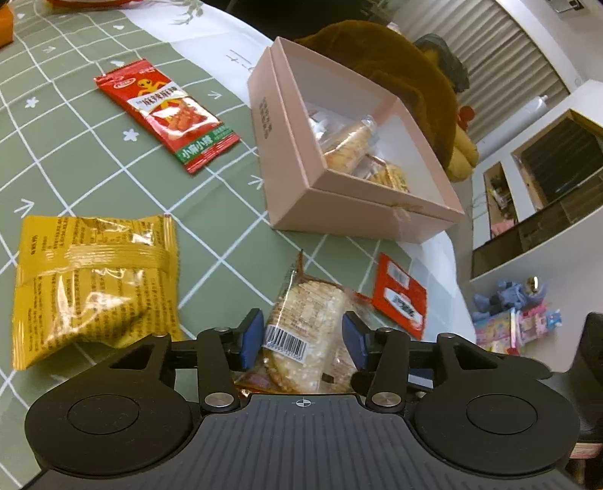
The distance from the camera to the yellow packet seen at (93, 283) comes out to 10.4 centimeters.
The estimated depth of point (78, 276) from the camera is 10.1 centimeters.
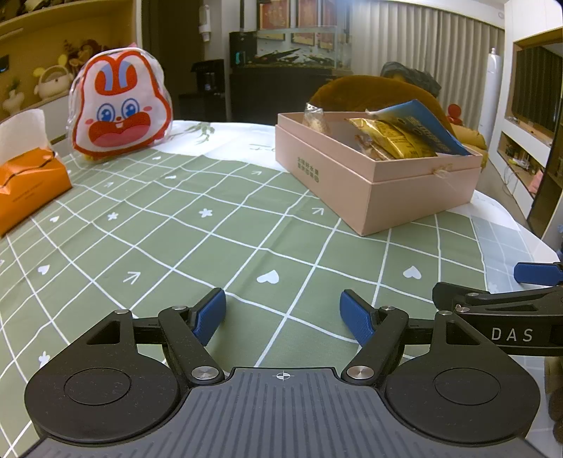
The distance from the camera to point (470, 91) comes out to 298.5 centimeters.
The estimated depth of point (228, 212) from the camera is 24.7 centimeters.
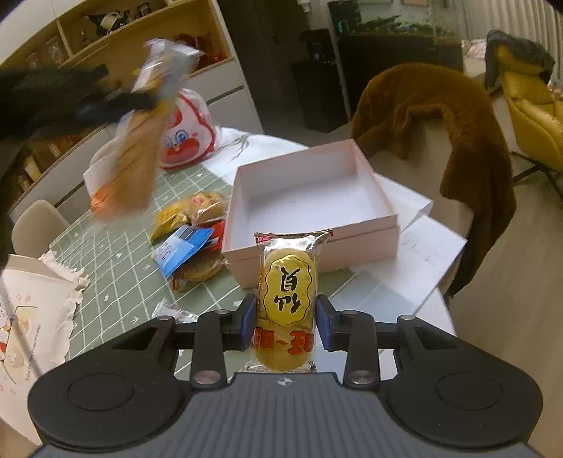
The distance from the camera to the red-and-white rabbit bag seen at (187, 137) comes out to 59.6 centimeters.
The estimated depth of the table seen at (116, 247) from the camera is 48.2 centimeters.
